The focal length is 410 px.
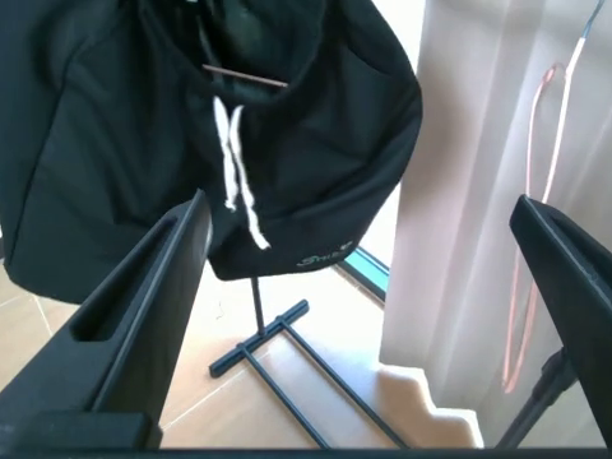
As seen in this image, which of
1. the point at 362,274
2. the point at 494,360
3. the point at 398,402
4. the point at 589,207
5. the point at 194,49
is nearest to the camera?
the point at 194,49

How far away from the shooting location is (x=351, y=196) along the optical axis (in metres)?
0.541

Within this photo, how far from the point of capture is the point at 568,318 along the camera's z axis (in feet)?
0.408

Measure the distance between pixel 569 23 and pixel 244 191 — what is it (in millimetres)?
457

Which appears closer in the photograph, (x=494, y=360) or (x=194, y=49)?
(x=194, y=49)

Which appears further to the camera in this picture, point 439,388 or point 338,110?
point 439,388

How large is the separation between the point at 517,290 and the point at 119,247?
2.389ft

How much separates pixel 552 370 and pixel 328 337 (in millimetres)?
1035

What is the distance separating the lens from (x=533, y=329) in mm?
804

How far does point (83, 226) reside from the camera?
46.1 cm

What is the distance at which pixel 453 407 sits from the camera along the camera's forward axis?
116.9cm

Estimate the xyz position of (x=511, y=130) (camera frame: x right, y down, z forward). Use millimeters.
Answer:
(315, -151, 604)

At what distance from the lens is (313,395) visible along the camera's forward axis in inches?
50.47

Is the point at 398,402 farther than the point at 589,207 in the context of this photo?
Yes

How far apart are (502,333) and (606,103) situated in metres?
0.562

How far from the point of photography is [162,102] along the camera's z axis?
449 millimetres

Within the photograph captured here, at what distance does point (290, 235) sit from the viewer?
1.821 feet

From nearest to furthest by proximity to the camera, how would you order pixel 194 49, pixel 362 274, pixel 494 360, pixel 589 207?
pixel 194 49 < pixel 589 207 < pixel 494 360 < pixel 362 274

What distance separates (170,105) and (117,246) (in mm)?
168

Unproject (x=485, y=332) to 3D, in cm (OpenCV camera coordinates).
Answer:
(41.3, 23.6, 91.6)

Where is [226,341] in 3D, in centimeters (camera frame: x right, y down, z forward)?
(-27.4, 38.9, 145.2)

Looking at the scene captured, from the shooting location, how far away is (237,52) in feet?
1.477

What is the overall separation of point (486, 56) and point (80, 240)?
64.3cm
